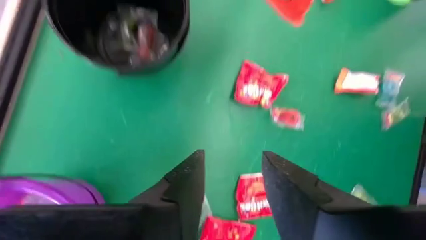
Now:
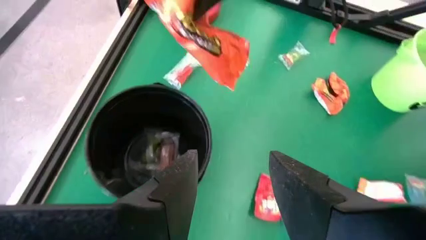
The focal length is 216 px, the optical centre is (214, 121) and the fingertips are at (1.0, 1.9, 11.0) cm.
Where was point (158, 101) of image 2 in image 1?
out of view
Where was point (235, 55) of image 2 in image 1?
out of view
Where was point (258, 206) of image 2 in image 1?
[239, 91]
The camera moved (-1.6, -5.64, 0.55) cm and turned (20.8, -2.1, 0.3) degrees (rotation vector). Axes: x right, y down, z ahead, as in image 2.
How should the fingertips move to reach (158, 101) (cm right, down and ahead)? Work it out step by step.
Match in image 1: out of view, so can't triangulate
Depth by eye ≈ 30.2 cm
Right of the camera = (x − centre x) × depth / focal length = (158 − 214) × 30.2 / 216 = -7.8 cm
Down from the camera = (y − centre y) × depth / focal length = (101 − 121) × 30.2 / 216 = -2.8 cm
Offset = (right, down, depth) − fingertips = (-7.8, -2.8, 30.2) − (1.0, 1.9, 11.0) = (-8.8, -4.7, 19.2) cm
Is that point where the fingertips would close? no
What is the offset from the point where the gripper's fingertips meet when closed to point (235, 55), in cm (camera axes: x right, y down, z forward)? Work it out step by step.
Match in image 1: out of view, so can't triangulate
Depth by eye ≈ 13.3 cm
Right of the camera = (x − centre x) × depth / focal length = (235 − 214) × 13.3 / 216 = 1.3 cm
Down from the camera = (y − centre y) × depth / focal length = (55 − 121) × 13.3 / 216 = -4.1 cm
Offset = (right, down, depth) − fingertips = (1.3, -4.1, 13.3) − (1.0, 1.9, 11.0) = (0.3, -6.0, 2.3) cm
Is that point where the fingertips would close? no
